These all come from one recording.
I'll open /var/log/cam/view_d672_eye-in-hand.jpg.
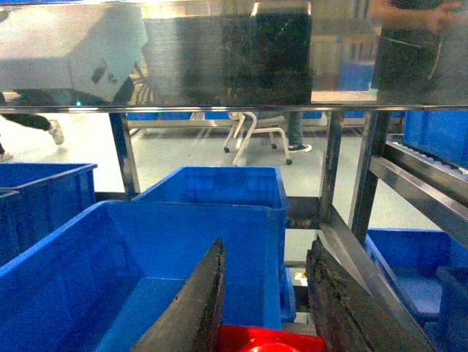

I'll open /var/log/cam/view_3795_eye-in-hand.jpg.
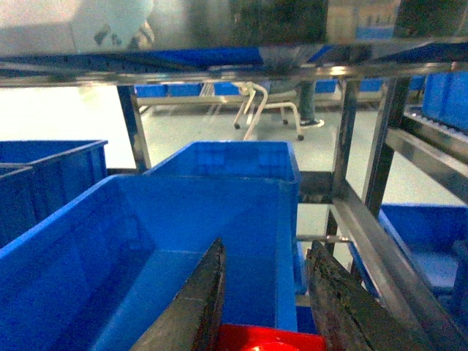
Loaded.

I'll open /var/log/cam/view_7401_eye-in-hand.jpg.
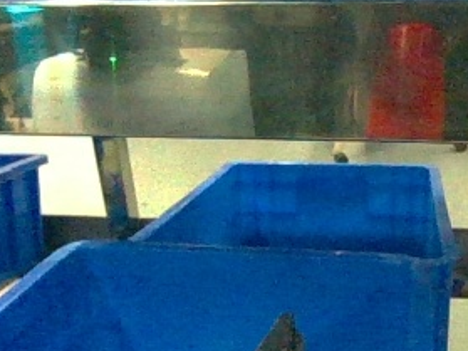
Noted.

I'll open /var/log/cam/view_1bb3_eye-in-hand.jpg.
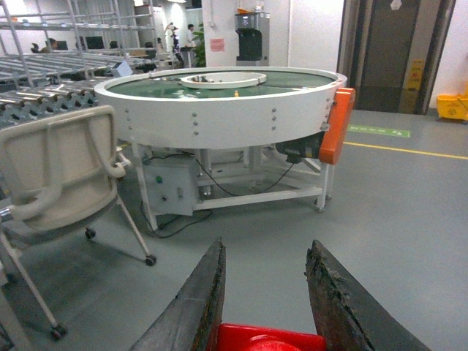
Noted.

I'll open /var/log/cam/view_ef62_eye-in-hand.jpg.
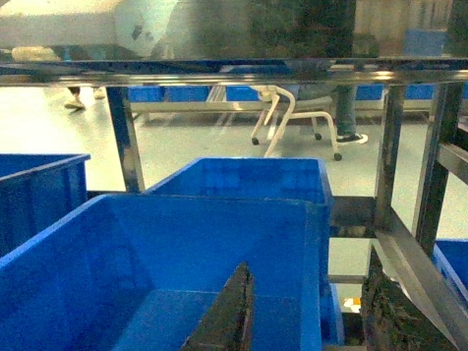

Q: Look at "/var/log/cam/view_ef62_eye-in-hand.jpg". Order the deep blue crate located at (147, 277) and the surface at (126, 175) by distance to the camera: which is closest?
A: The deep blue crate located at (147, 277).
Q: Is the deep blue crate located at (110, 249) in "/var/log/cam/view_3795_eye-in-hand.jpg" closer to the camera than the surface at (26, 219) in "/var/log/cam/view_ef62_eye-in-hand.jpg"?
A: Yes.
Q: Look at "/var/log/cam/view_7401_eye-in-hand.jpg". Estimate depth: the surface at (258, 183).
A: 104.7 centimetres.
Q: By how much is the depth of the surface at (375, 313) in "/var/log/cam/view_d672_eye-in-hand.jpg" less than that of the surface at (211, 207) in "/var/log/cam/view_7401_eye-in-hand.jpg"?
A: 85.3 centimetres.
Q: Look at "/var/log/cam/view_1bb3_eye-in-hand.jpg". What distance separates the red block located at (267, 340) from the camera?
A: 7.8 centimetres.
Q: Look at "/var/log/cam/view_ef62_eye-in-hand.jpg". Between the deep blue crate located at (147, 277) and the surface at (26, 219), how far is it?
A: 38.7 centimetres.
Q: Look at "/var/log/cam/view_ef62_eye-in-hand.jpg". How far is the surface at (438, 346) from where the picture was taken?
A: 6.8 centimetres.
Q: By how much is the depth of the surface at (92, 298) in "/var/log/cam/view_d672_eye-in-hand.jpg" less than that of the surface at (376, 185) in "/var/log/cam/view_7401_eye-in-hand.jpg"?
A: 51.0 centimetres.
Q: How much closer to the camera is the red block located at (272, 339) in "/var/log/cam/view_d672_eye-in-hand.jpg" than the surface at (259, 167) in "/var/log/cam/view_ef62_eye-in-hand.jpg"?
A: 93.7 centimetres.
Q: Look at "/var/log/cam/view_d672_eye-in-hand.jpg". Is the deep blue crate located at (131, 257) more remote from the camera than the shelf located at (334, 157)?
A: No.
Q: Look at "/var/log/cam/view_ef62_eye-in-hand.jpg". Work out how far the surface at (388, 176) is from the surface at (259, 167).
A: 32.2 centimetres.
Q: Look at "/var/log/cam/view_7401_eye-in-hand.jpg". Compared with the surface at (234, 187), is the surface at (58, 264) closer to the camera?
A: Yes.
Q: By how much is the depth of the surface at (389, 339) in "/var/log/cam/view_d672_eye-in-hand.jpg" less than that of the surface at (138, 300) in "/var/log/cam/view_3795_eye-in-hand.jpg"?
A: 40.9 centimetres.
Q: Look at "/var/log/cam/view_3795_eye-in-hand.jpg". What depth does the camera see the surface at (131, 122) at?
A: 93.1 centimetres.
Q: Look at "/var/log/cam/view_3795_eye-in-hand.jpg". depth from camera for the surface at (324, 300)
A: 8.3 centimetres.
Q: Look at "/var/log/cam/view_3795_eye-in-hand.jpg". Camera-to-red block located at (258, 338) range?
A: 7.4 centimetres.
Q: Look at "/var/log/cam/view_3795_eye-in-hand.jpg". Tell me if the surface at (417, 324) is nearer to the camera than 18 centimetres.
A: No.
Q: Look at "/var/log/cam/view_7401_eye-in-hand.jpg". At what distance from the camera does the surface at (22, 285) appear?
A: 55.9 centimetres.
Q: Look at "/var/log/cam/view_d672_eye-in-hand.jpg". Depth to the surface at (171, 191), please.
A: 82.4 centimetres.
